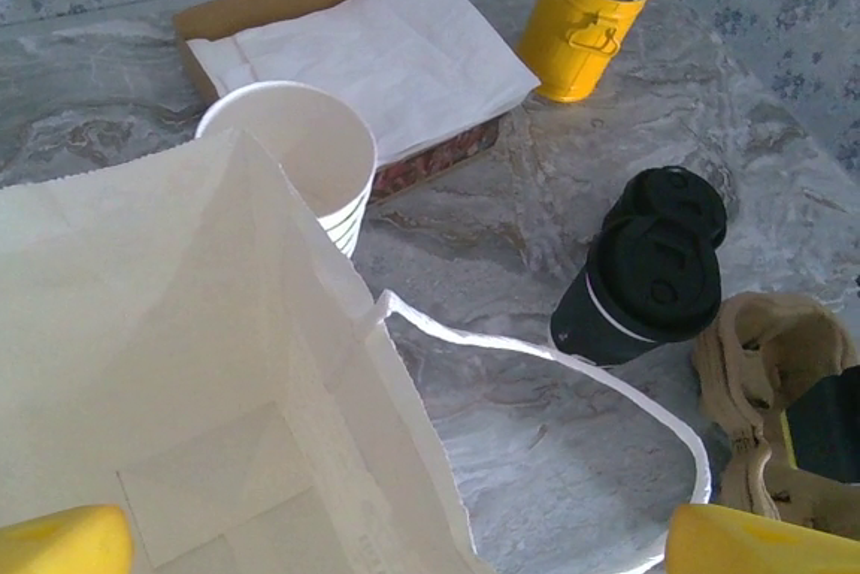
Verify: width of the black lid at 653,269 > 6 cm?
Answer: yes
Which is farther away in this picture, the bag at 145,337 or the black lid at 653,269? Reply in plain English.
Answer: In terms of distance to the camera, between the bag at 145,337 and the black lid at 653,269 the larger belongs to the black lid.
